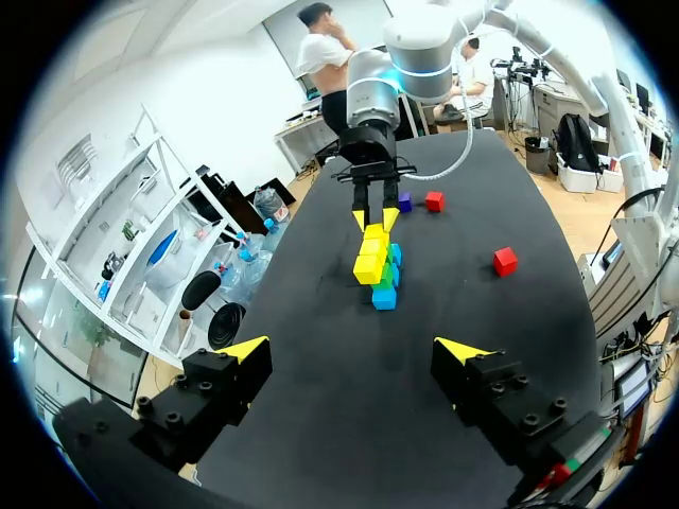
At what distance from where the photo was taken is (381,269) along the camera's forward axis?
0.317 meters

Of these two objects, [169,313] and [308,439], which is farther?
[169,313]

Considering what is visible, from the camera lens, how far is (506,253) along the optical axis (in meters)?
0.285

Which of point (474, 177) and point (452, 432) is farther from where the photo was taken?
point (474, 177)

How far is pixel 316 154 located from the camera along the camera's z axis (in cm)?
271.6

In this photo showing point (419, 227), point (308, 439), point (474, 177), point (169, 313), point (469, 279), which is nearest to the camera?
point (308, 439)

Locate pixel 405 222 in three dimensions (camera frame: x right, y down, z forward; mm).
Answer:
(119, -79, 463)

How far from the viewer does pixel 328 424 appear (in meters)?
0.256

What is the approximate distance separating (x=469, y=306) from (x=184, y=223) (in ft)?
6.992

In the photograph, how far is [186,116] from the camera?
144.6cm

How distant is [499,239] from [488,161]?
299mm

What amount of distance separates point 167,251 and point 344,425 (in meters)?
1.391

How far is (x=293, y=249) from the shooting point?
21.96 inches

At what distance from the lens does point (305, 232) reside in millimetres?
588

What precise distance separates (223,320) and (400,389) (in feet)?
3.869

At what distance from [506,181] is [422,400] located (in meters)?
0.499

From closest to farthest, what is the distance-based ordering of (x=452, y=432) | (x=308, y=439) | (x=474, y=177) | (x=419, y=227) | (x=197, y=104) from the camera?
(x=452, y=432)
(x=308, y=439)
(x=419, y=227)
(x=474, y=177)
(x=197, y=104)

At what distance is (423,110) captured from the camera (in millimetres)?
2113

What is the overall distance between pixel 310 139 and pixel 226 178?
1.667 m

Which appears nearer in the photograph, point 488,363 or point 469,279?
point 488,363

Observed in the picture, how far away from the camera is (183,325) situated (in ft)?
3.714

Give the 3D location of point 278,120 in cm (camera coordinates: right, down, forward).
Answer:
(-98.3, -191.2, 253.0)

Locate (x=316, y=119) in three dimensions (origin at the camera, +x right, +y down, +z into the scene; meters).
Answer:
(-0.393, -1.654, 2.246)
